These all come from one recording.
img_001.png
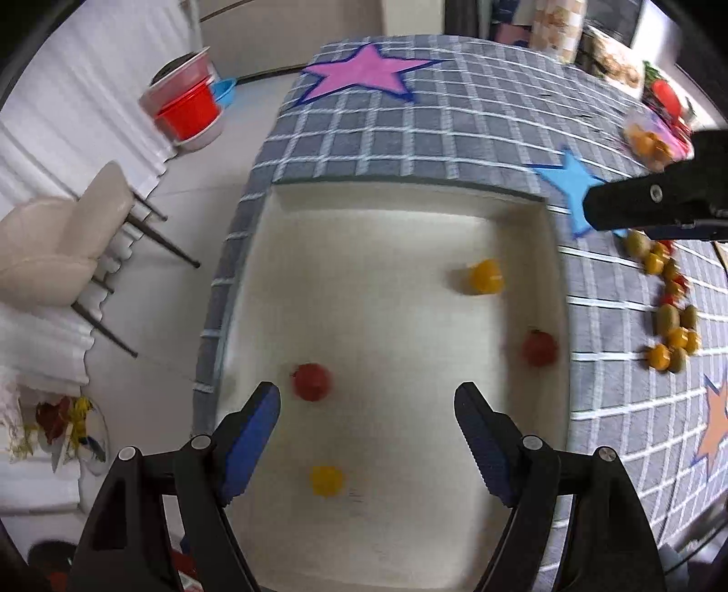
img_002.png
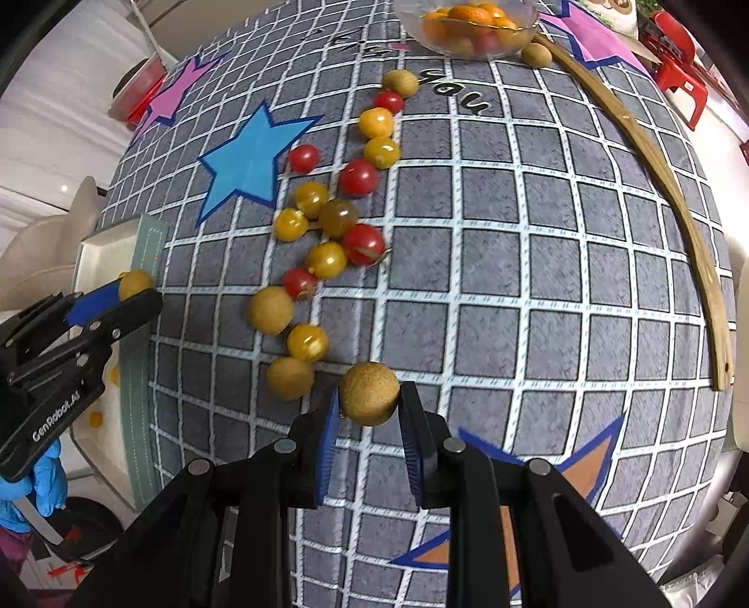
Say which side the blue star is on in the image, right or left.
Left.
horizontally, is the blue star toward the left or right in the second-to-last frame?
Right.
